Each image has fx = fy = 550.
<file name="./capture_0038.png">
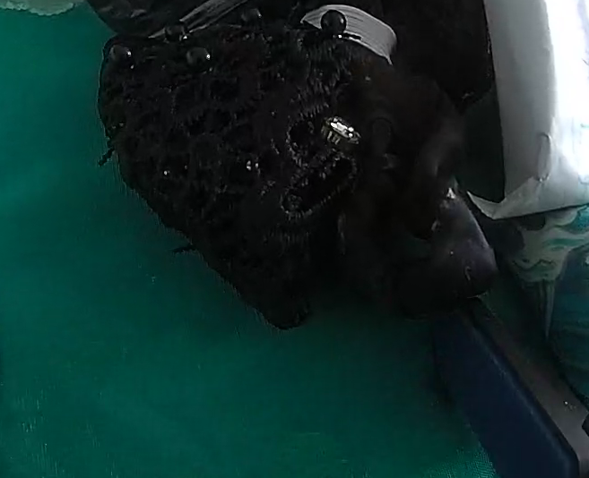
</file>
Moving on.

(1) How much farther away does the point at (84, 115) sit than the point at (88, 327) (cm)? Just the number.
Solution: 2.4
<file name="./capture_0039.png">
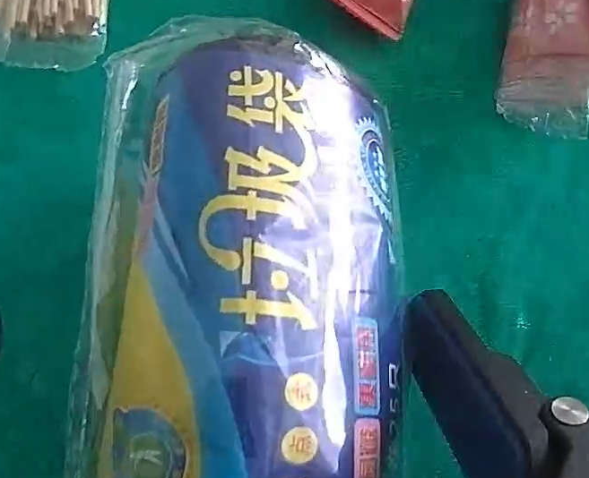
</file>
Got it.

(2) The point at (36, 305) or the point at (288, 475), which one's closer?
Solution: point at (288, 475)
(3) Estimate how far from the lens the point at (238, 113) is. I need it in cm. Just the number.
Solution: 9.5
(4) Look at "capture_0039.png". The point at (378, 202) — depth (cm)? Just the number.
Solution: 10.7
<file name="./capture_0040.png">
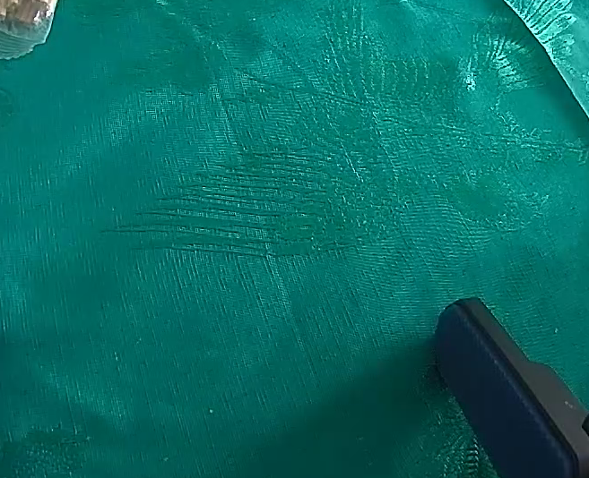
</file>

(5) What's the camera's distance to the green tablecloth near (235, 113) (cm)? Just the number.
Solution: 14.1
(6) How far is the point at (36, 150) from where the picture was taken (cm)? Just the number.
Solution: 12.7
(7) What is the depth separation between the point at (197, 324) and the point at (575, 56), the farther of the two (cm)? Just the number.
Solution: 5.7
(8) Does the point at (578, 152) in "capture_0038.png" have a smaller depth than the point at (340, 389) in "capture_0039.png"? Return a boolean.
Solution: False
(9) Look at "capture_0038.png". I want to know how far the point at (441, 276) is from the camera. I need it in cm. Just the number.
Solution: 9.6
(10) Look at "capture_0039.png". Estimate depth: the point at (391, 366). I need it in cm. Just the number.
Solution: 9.9
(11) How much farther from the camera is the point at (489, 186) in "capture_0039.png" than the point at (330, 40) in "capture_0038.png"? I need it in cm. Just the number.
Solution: 5.5
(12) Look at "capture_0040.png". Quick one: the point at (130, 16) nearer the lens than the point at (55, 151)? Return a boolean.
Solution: False
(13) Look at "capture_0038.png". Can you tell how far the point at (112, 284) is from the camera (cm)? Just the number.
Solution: 11.5
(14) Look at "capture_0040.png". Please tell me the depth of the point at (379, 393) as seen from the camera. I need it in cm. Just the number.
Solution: 11.4
